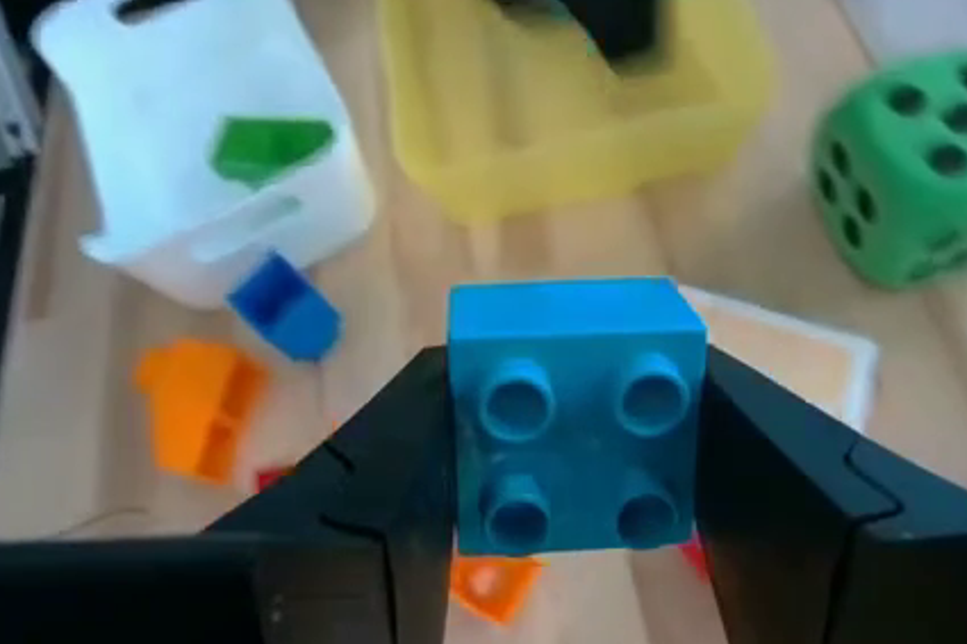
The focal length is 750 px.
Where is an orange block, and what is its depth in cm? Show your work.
Position in the image: (199, 378)
Endpoints: (166, 467), (213, 343)
Size in pixels = sqrt((213 - 166)**2 + (467 - 343)**2) = 133 px
Real size ~ 6.0 cm
Distance = focal length * real size / size in pixels = 750 * 6.0 / 133 = 33.8 cm
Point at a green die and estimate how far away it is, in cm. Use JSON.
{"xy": [947, 162], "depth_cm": 30.1}
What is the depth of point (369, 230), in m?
0.419
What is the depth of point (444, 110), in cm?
44.9
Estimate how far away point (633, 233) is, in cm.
39.2
